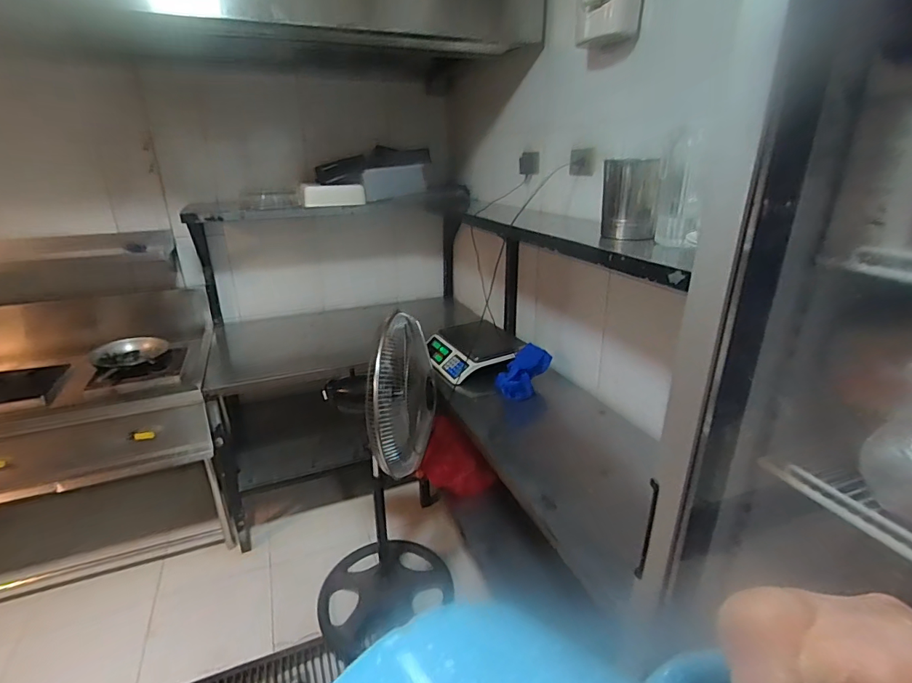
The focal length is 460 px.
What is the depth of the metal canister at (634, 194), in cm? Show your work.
Opposite edges: (630, 158), (630, 241)
Actual size ≈ 20.3 cm
Size in pixels = 241 - 158 = 83 px
Distance = focal length × actual size / size in pixels = 460 × 20.3 / 83 = 112.5 cm
